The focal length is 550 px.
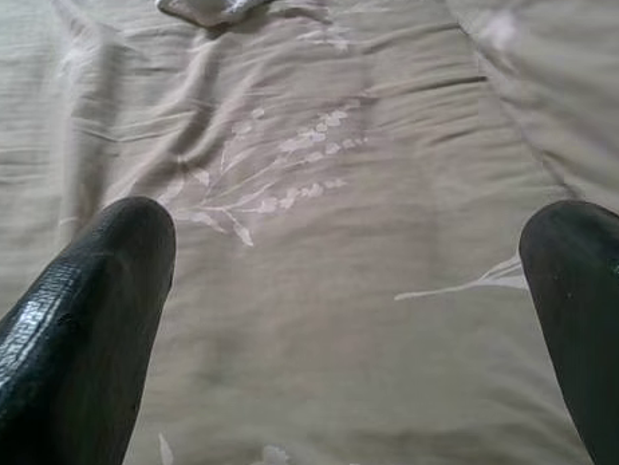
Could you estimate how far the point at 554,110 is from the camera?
38.1 cm

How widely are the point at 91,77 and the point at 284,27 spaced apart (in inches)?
7.51

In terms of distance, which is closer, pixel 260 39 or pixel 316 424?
pixel 316 424

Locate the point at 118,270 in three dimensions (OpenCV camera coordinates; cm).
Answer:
(-2.6, 0.5, 7.4)

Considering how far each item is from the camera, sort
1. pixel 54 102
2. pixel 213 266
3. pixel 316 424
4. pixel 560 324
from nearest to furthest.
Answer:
pixel 560 324 < pixel 316 424 < pixel 213 266 < pixel 54 102

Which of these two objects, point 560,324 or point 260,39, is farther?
point 260,39

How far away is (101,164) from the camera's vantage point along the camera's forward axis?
423 mm

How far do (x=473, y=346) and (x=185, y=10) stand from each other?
1.430ft

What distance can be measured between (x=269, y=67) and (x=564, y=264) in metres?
0.446

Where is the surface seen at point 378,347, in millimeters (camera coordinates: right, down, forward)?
(40, 66, 314)

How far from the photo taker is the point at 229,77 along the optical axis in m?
0.493

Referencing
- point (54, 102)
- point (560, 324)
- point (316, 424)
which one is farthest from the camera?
point (54, 102)

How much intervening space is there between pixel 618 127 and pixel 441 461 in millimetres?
221

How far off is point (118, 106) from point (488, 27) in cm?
32.5

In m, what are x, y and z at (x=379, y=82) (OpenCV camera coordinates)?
(0.063, -0.133, 0.473)

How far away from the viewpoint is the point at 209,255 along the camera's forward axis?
0.366 meters

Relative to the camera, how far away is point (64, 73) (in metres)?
0.500

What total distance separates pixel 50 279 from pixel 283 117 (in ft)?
1.307

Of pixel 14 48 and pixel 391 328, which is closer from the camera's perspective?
pixel 391 328

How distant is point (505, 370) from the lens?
300 millimetres

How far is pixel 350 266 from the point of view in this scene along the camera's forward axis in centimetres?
35.2

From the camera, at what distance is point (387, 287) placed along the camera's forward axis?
33.9 cm

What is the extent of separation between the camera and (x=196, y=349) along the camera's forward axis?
1.045 feet
